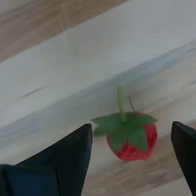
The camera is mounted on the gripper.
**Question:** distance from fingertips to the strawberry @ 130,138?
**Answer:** around 6 millimeters

